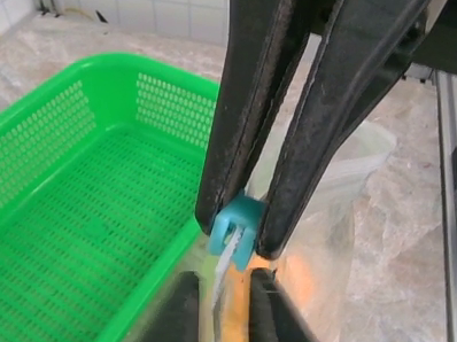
Is the target, the green basket at (9, 263), left or right of where the fingers are?
Answer: Relative to the end effector, the green basket at (9, 263) falls on the left.
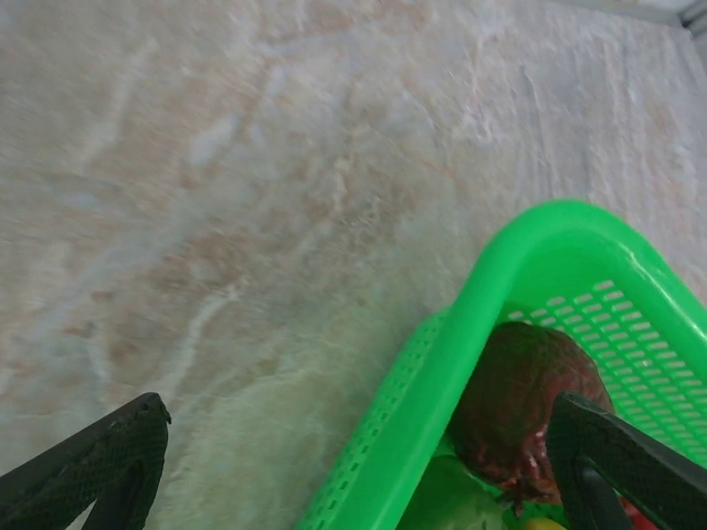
Is the target, the green basket at (568, 269), left or right of where the fingers are?
Answer: Relative to the end effector, the green basket at (568, 269) falls on the right.
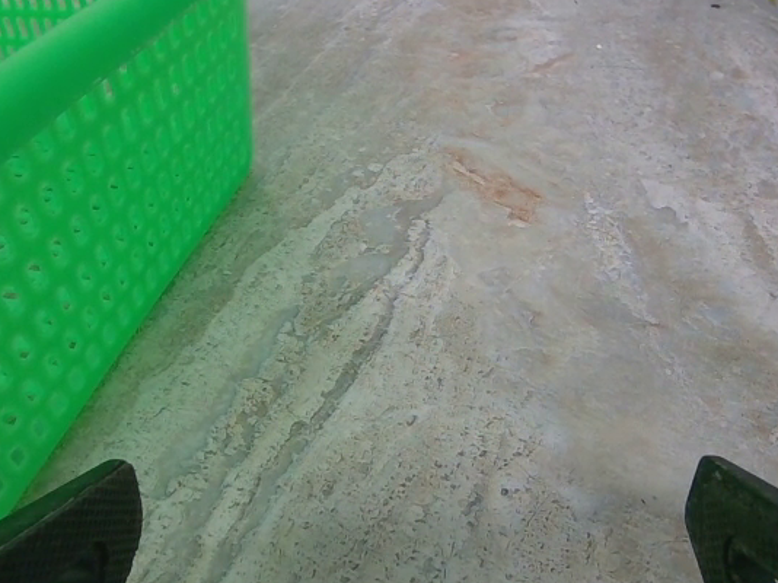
Is the target, the basket at (92, 127), left or right of where the fingers are?
Answer: Relative to the end effector, the basket at (92, 127) falls on the left.
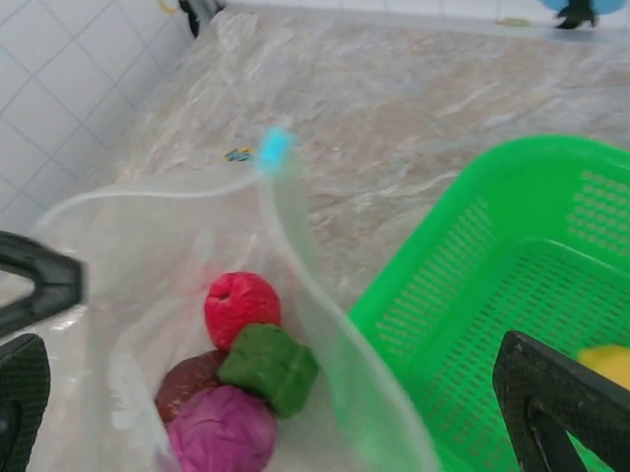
Is the target, the green basket at (524, 247), left or right of where the fingers are?
Answer: Relative to the end effector, the green basket at (524, 247) falls on the right.
